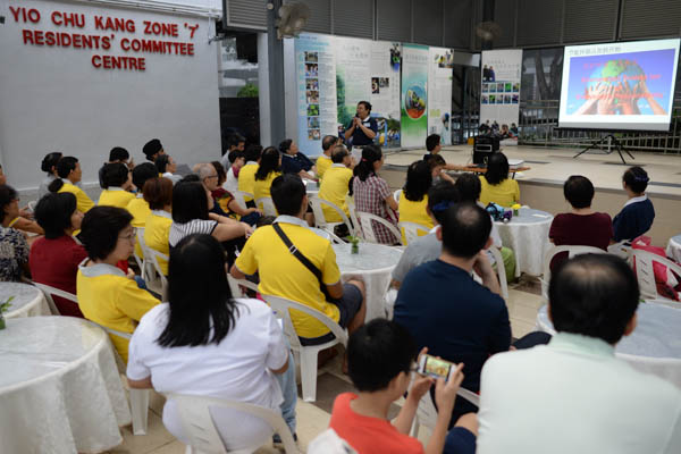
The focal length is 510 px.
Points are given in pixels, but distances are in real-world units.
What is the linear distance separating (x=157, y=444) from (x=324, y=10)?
9.38m

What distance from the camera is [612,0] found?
37.6 feet

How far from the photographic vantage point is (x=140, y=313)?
2.43 metres

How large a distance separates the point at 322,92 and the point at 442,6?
5.05 meters

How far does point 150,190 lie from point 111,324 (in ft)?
4.47

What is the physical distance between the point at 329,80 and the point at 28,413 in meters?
8.67

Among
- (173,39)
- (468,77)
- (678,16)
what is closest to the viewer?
(173,39)

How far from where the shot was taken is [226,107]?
10.0 metres

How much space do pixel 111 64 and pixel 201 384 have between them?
26.2 feet

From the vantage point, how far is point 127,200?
4.60 m

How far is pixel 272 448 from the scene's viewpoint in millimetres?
2525

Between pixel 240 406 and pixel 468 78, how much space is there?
45.5 ft

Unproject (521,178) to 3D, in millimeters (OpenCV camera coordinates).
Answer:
(2645, -705, 7508)

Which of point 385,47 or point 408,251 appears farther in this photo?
point 385,47

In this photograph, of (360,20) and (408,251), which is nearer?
(408,251)

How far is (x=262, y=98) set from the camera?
9.95 meters

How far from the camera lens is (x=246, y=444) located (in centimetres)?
186

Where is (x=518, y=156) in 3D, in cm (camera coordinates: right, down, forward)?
(380, -152, 1101)

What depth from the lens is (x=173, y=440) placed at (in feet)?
8.64

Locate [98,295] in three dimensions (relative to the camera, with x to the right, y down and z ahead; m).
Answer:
(-1.14, 0.32, 2.41)

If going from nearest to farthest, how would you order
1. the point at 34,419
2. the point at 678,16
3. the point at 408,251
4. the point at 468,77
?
the point at 34,419, the point at 408,251, the point at 678,16, the point at 468,77

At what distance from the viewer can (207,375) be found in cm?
174

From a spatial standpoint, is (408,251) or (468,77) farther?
(468,77)
